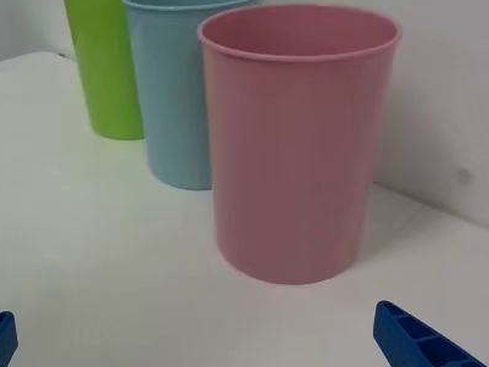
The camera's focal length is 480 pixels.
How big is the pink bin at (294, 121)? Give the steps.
Real size ≈ 26.6 cm
Edges: (298, 5), (309, 282)
Size in the image = √((309 − 298)² + (282 − 5)²) = 277 px
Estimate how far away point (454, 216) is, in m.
0.531
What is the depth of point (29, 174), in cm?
65.5
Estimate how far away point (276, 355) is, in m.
0.391
